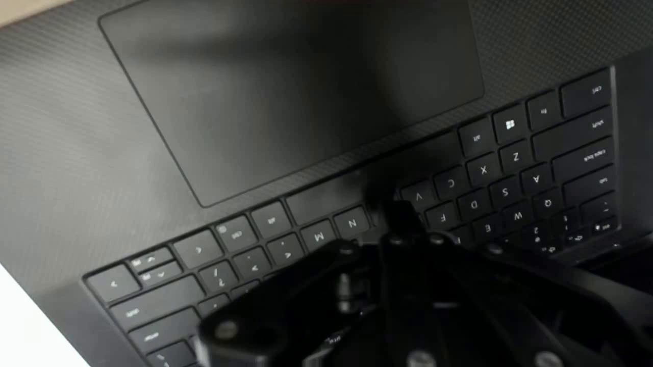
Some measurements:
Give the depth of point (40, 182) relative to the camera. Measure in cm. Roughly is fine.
16 centimetres

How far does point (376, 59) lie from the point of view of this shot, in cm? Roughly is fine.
17 centimetres

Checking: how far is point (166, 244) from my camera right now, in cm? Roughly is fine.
18 centimetres

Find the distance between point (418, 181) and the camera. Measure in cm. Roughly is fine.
19 centimetres

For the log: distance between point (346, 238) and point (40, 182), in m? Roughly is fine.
0.14 metres

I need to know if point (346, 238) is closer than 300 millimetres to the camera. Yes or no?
yes

